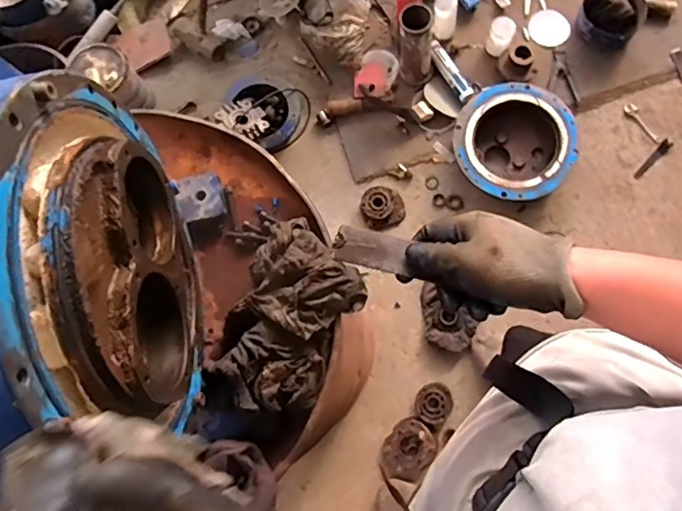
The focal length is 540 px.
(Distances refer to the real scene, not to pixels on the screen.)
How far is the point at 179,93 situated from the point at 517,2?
48.66 inches

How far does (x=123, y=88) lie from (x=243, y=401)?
4.340 ft

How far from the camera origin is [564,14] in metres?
1.820

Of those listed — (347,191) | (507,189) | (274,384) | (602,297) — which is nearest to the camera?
(602,297)

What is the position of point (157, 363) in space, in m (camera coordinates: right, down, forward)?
(-0.168, 0.098, 0.529)

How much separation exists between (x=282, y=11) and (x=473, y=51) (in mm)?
687

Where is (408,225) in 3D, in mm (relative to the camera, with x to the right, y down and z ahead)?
(214, -98, 1662)

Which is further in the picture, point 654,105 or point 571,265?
point 654,105

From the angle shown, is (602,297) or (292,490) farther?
(292,490)

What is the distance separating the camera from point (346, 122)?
1.766m

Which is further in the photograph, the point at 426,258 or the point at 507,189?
the point at 507,189

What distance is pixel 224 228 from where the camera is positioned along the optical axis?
2.463 ft

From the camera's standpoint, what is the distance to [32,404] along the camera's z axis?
0.354 metres

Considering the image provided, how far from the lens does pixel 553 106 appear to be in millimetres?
1604

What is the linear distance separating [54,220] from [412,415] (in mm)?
1293

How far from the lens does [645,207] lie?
1621 millimetres

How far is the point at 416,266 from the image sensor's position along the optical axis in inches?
19.03

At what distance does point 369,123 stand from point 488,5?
0.630 metres

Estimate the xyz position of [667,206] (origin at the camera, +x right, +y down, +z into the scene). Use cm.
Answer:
(102.7, -15.5, 161.8)

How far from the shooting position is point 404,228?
166.0cm

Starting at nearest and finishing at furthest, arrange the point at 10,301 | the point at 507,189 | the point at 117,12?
1. the point at 10,301
2. the point at 507,189
3. the point at 117,12

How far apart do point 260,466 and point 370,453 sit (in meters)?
0.950

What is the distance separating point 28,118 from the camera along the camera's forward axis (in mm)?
397
